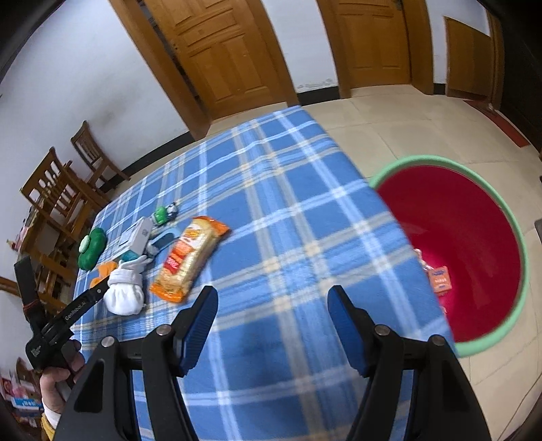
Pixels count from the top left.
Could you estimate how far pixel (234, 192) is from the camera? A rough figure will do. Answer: 10 inches
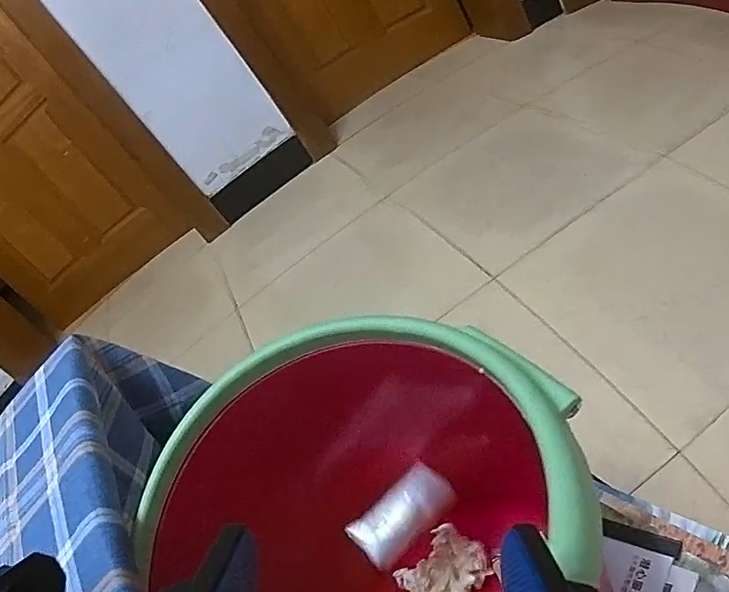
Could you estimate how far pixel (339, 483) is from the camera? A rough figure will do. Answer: 14 inches
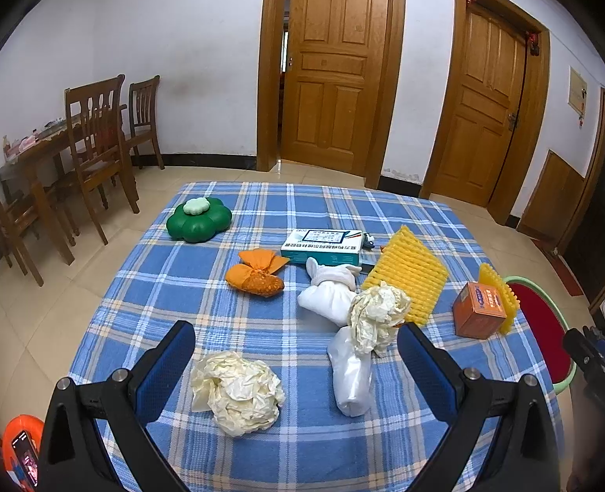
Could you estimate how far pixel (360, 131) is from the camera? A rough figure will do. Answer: 69 inches
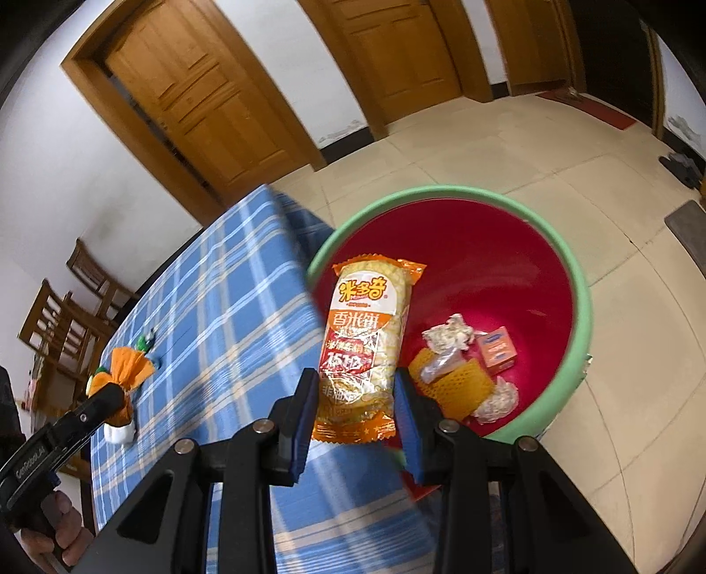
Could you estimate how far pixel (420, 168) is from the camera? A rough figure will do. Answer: 46 inches
